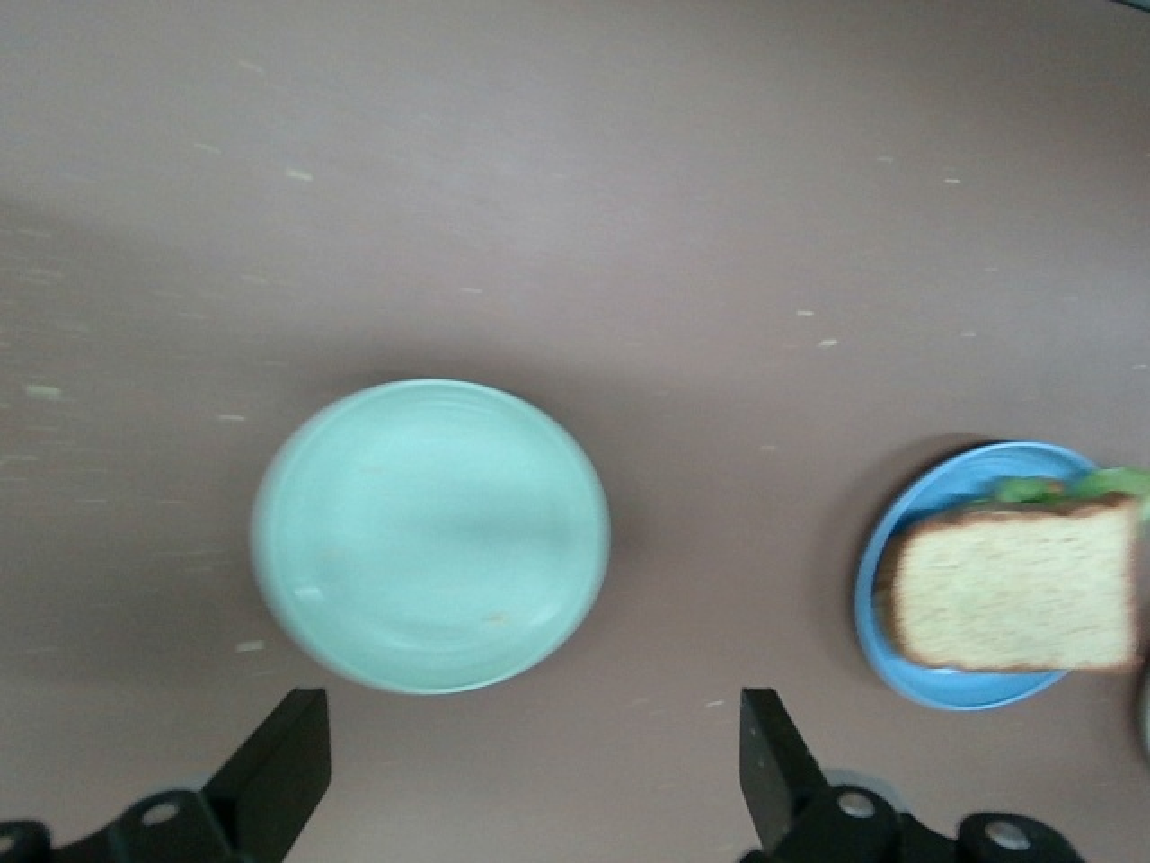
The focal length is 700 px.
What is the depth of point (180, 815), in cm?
10.3
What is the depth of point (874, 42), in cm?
40.3
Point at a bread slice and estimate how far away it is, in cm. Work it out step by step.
Position in the image: (1003, 588)
Edges: (1005, 505), (1010, 669)
Apparent size = √((1010 − 1005)² + (669 − 505)²) = 164 px
Physical size ≈ 11.2 cm
Distance = focal length × physical size ÷ apparent size = 700 × 11.2 ÷ 164 = 47.8 cm
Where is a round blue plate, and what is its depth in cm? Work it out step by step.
Position in the image: (433, 531)
Edges: (252, 536), (608, 536)
Apparent size = 608 − 252 = 356 px
Physical size ≈ 21.7 cm
Distance = focal length × physical size ÷ apparent size = 700 × 21.7 ÷ 356 = 42.7 cm
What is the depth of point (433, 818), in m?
0.490
